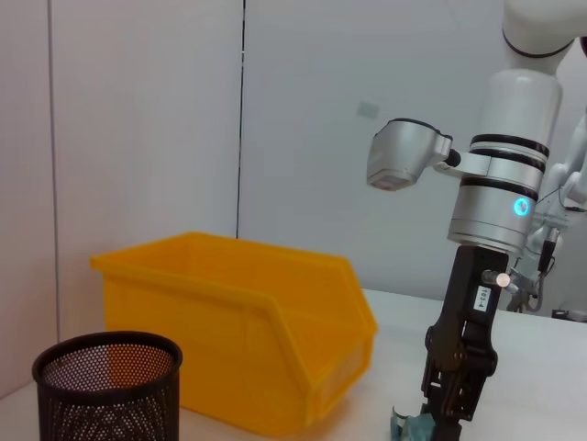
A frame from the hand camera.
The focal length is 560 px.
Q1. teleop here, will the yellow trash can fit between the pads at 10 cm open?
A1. No

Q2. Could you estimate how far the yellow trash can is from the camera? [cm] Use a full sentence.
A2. The camera sees the yellow trash can at a depth of 41.9 cm.

